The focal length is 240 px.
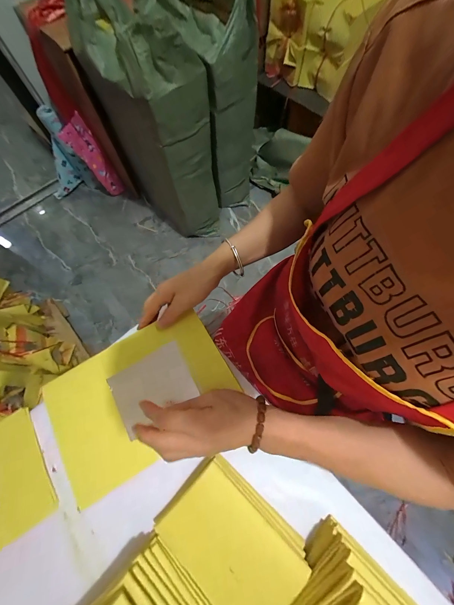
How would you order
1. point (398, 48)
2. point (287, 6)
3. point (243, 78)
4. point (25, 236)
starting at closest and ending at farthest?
1. point (398, 48)
2. point (243, 78)
3. point (287, 6)
4. point (25, 236)

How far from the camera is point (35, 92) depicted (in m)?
1.414

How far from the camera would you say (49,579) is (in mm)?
402

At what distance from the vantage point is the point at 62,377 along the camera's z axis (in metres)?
0.321

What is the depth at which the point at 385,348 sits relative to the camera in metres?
0.185

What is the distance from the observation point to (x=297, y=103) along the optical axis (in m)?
1.436

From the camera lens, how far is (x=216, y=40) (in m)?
0.844

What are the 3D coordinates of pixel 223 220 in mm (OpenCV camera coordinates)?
(-22, -572, 1713)

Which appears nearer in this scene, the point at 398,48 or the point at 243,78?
the point at 398,48

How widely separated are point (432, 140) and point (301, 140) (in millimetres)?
1647

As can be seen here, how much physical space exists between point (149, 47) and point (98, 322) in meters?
1.270

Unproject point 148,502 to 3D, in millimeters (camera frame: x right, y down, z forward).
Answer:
(-115, 293, 359)

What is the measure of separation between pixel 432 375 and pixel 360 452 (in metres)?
0.123

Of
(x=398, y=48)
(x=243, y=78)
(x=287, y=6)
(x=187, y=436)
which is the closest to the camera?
(x=398, y=48)

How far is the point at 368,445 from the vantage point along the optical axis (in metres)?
0.241

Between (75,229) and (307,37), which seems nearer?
(307,37)

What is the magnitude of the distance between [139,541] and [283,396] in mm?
301

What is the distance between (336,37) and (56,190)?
6.212 ft

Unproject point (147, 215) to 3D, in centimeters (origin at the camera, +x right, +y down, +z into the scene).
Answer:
(-54.0, -59.6, 167.2)

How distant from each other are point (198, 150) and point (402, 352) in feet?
3.929

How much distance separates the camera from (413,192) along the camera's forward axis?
0.502 feet

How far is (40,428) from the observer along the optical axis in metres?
0.400

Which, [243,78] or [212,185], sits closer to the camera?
[243,78]
